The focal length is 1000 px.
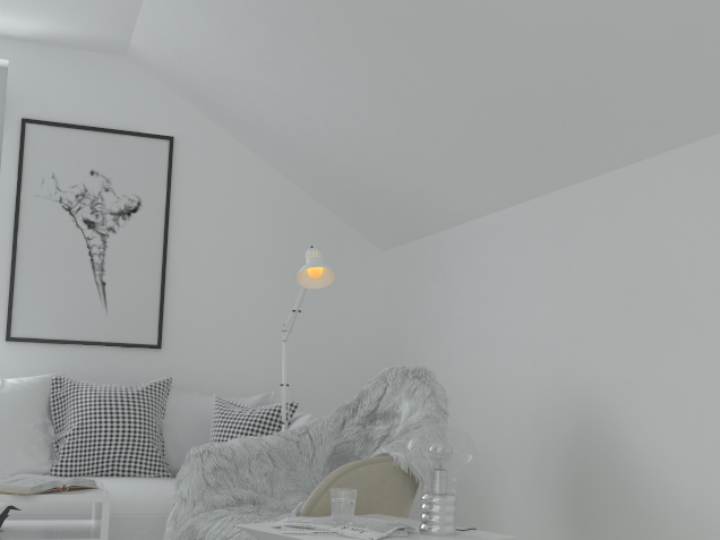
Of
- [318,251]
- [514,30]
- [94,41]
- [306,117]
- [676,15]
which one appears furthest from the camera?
[94,41]

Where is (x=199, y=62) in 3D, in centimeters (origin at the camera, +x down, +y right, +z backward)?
(-93, -72, -459)

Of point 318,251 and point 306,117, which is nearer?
point 318,251

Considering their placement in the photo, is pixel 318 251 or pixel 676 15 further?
pixel 318 251

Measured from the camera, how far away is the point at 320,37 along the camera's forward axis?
145 inches

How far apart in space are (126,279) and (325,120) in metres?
1.38

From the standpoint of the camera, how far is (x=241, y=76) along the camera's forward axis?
14.6 feet

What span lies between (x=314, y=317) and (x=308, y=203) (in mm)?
604

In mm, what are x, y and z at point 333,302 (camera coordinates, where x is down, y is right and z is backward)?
(174, -140, -5304)

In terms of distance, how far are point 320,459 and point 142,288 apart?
1879mm

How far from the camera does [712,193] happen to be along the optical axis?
109 inches

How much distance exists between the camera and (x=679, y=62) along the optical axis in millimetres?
2609

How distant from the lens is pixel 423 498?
2513 millimetres

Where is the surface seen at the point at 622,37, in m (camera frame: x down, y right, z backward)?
(-0.61, 0.69, -2.66)

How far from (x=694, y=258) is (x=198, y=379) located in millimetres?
2894

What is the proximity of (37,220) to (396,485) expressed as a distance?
2638 mm

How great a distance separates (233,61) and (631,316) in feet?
6.99

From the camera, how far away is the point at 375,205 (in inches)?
192

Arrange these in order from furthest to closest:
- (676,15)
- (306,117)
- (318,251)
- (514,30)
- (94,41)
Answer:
(94,41) → (306,117) → (318,251) → (514,30) → (676,15)

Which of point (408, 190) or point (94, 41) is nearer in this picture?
point (408, 190)

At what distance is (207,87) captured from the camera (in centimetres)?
481

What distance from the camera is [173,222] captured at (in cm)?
509

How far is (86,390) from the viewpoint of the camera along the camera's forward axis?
446cm
